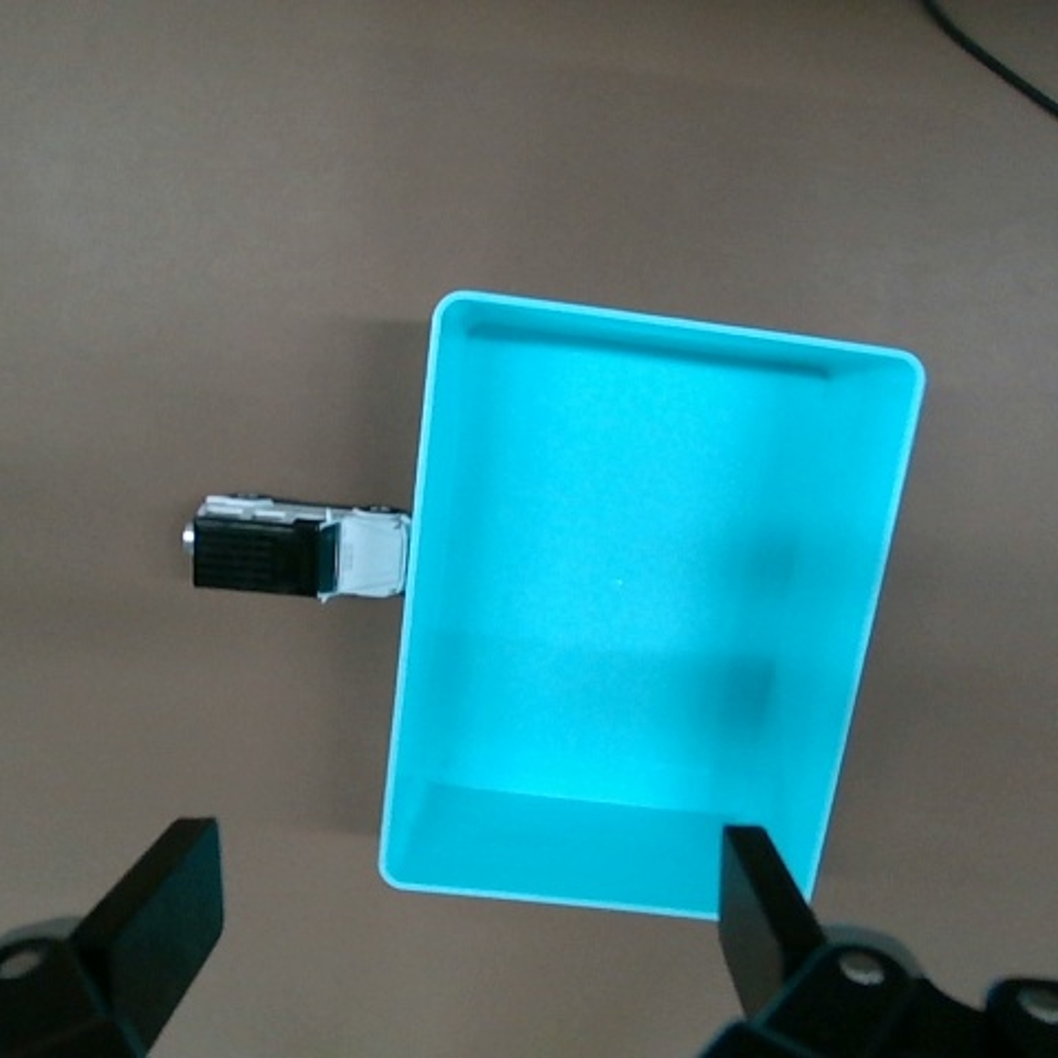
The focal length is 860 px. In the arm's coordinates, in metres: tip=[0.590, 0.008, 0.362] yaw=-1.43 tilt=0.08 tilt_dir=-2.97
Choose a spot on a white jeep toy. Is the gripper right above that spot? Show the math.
White jeep toy: at (300, 556)
Spot straight below the gripper: (508, 518)
Offset right in the picture: about -0.113 m
Offset up in the picture: about -0.011 m
Picture right, in the arm's axes = (cos(yaw), sin(yaw)) = (cos(-1.43), sin(-1.43)) = (0.140, -0.990)
Picture up, in the arm's axes = (-sin(yaw), cos(yaw)) = (0.990, 0.140)
Move = offset right * picture right + offset up * picture up = -0.113 * (0.140, -0.990) + (-0.011) * (0.990, 0.140) = (-0.027, 0.110) m
Target = tip + move = (0.590, 0.008) + (-0.027, 0.110) = (0.563, 0.118) m
Distance to move = sqrt((-0.027)^2 + 0.110^2) = 0.113 m
Lined up (within 0.02 m)? 0.113 >= 0.02, so no
